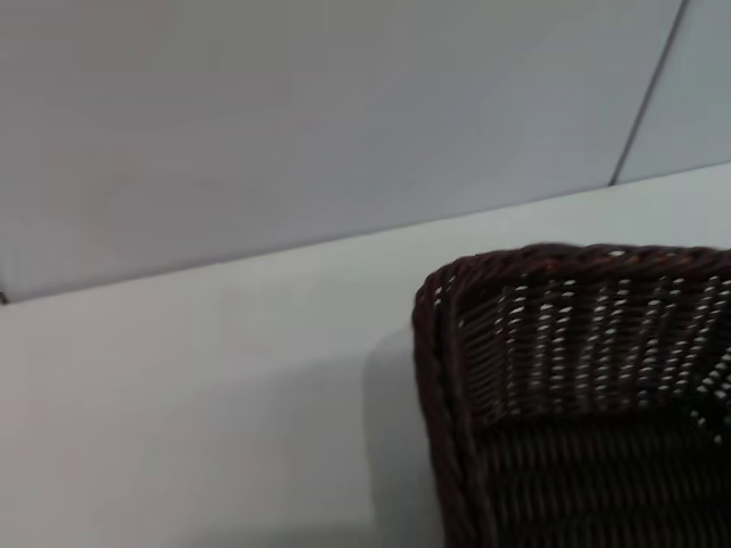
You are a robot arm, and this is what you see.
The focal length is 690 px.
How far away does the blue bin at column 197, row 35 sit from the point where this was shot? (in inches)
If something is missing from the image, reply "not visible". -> not visible
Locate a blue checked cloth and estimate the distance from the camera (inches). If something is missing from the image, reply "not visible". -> not visible
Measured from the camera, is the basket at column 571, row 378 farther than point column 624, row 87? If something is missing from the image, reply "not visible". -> no
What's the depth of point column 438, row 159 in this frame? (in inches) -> 19.9
